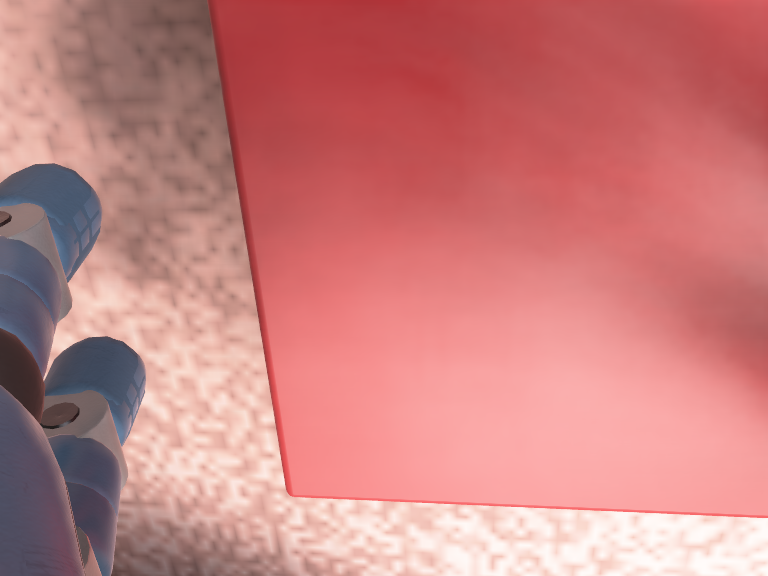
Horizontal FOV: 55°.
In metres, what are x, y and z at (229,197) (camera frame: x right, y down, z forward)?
(-0.034, -0.020, 0.161)

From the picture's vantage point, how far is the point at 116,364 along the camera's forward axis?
0.14 meters

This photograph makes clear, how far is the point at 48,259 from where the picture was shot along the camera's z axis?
0.366 feet

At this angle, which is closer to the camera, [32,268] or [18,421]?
[18,421]

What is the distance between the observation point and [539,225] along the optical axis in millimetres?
108

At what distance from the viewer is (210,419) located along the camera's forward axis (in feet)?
0.64

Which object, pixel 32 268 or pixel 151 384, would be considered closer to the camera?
pixel 32 268

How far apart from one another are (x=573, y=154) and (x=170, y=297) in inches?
4.29

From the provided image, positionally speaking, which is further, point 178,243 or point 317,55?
point 178,243

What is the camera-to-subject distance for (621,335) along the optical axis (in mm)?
115

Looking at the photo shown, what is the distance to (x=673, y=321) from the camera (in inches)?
4.45

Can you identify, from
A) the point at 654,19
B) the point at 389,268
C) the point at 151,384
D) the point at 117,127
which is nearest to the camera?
the point at 654,19

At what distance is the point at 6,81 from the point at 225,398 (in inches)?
3.49

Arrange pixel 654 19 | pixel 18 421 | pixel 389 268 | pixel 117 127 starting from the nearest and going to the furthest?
pixel 18 421 < pixel 654 19 < pixel 389 268 < pixel 117 127

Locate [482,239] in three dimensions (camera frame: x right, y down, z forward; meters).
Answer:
(0.015, -0.007, 0.110)

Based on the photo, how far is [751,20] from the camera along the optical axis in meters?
0.09

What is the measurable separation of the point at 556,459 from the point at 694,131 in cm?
6.0

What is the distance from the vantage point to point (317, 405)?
0.424ft

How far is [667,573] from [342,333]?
0.450 feet

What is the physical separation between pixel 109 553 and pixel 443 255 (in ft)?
0.22

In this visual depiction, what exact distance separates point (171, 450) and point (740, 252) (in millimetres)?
153

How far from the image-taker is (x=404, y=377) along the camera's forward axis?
0.407 feet

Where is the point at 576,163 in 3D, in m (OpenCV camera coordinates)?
(0.027, -0.017, 0.103)
